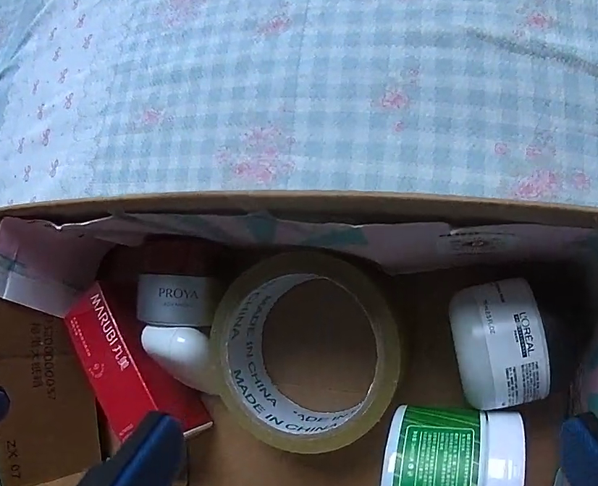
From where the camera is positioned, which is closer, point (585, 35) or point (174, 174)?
point (585, 35)

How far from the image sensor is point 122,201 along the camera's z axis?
172mm

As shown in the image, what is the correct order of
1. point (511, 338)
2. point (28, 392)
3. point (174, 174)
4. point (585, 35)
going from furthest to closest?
point (174, 174) → point (28, 392) → point (585, 35) → point (511, 338)

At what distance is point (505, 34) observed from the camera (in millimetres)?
208

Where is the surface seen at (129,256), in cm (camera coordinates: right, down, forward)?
(-11.1, 0.7, 27.5)

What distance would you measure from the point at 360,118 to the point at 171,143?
0.126 metres

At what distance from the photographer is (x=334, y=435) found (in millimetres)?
183

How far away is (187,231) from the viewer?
0.668 feet

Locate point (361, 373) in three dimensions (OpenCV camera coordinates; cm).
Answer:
(3.1, 6.6, 21.6)

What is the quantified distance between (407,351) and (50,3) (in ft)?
1.627

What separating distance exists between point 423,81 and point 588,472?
0.205 meters

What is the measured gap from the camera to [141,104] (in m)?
0.298

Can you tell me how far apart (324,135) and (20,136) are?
312 millimetres

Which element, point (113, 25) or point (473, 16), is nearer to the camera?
point (473, 16)

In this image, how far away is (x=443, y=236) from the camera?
0.147 meters

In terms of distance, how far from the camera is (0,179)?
36.6 cm

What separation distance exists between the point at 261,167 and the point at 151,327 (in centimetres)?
10.8

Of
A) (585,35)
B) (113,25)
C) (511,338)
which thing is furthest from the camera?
(113,25)

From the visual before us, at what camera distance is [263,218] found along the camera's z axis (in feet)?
0.515

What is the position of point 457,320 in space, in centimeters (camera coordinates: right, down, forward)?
(6.3, 3.0, 16.7)

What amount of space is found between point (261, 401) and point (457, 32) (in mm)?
225

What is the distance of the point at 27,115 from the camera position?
0.359m

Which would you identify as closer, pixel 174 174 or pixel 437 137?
pixel 437 137
